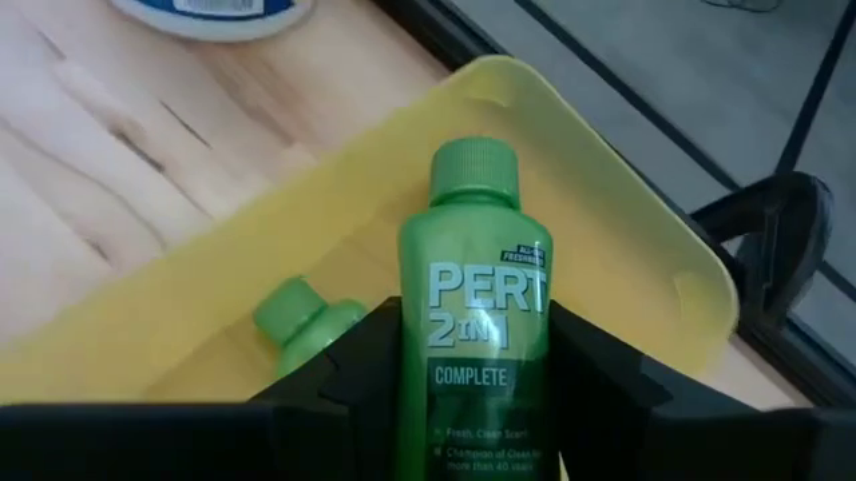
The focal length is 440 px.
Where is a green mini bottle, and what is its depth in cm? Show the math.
Location: (474, 247)
Edges: (402, 309), (547, 308)
Span in pixels = sqrt((547 - 402)^2 + (309 - 308)^2) = 145 px
Real span: about 3.0 cm
Depth = focal length * real span / span in pixels = 440 * 3.0 / 145 = 9.1 cm
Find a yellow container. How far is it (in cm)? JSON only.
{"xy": [158, 341], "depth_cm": 15.3}
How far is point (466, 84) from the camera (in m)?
0.152
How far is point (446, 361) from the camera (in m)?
0.082
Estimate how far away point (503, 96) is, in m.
0.162
